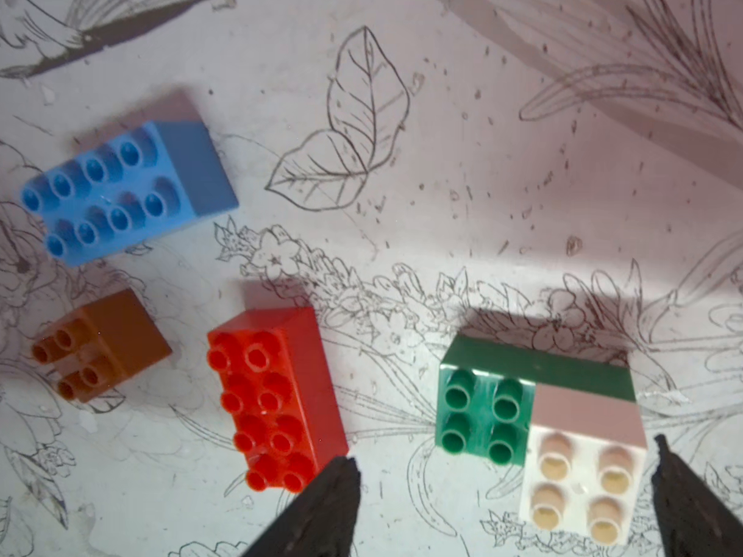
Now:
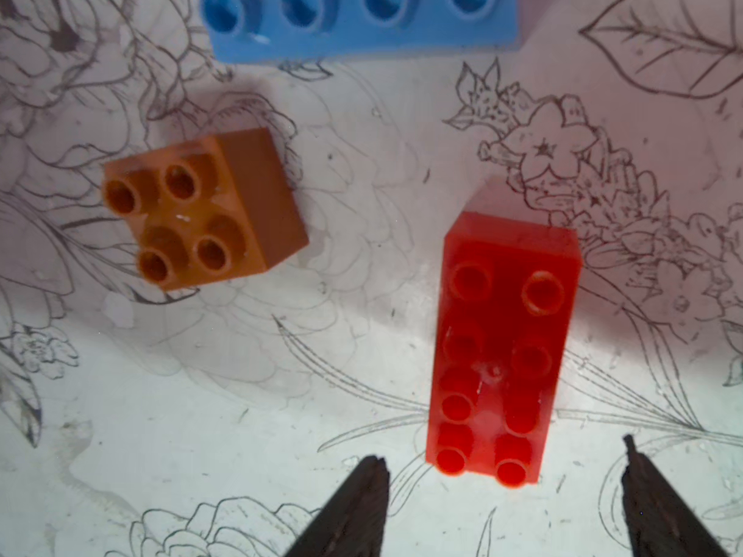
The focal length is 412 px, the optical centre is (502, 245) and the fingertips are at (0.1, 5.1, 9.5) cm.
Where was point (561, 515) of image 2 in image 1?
[392, 516]
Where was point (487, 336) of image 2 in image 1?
[241, 393]
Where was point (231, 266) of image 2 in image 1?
[104, 380]
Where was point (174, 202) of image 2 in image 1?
[67, 351]
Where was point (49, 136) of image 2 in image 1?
[28, 321]
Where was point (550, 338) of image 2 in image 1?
[276, 385]
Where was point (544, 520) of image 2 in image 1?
[383, 522]
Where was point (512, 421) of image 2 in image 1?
[277, 445]
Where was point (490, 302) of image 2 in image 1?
[232, 370]
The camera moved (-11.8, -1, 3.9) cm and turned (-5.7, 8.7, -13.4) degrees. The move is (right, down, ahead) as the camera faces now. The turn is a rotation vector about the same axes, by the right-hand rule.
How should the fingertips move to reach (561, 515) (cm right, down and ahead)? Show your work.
Match in image 1: (392, 516)
Lens distortion: small
Without the rotation = (392, 516) rotated by (5.7, -8.7, 13.4) degrees = (273, 436)
Parallax in x = 273 − 561 = -288 px
Pixels from centre = 273 − 502 = -229 px
Depth = (focal length × move right − pixels from centre × move ahead) ÷ parallax = (412 × (-11.8) − (-229) × 3.9) ÷ (-288) = (-4861.6 − (-893.1)) ÷ (-288) = -3968.5 ÷ (-288) = 13.8 cm
Right of the camera ≈ 2.0 cm
Down from the camera ≈ 8.4 cm
From the fingertips = (right, down, depth) − fingertips = (2.0, 8.4, 13.8) − (0.1, 5.1, 9.5) = (1.9, 3.3, 4.3) cm
If I closed now, would that point be between the fingertips? no
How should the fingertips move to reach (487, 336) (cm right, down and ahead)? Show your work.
Match in image 1: (241, 393)
Lens distortion: small
Without the rotation = (241, 393) rotated by (5.7, -8.7, 13.4) degrees = (125, 286)
Parallax in x = 125 − 487 = -362 px
Pixels from centre = 125 − 502 = -377 px
Depth = (focal length × move right − pixels from centre × move ahead) ÷ parallax = (412 × (-11.8) − (-377) × 3.9) ÷ (-362) = (-4861.6 − (-1470.3)) ÷ (-362) = -3391.3 ÷ (-362) = 9.4 cm
Right of the camera ≈ -0.3 cm
Down from the camera ≈ 1.9 cm
From the fingertips = (right, down, depth) − fingertips = (-0.3, 1.9, 9.4) − (0.1, 5.1, 9.5) = (-0.4, -3.2, -0.1) cm
If I closed now, would that point be between the fingertips? no
